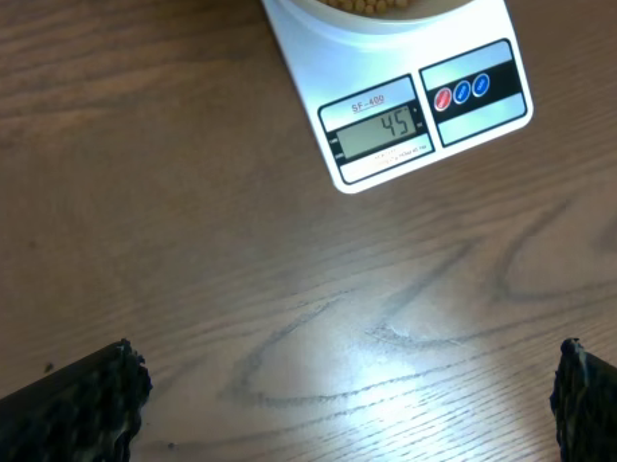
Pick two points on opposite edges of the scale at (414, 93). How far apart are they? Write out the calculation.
Actual size ≈ 15.0 cm
Edge pixels: (297, 89), (505, 8)
Apparent size = √((505 - 297)² + (89 - 8)²) = 223 px
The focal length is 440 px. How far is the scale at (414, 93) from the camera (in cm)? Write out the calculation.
Depth = focal length · actual size / apparent size = 440 · 15.0 / 223 = 29.6 cm
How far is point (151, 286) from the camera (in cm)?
30.0
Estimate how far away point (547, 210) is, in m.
0.330
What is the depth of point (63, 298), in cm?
29.4
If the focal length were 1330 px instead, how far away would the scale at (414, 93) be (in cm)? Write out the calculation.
Depth = focal length · actual size / apparent size = 1330 · 15.0 / 223 = 89.5 cm
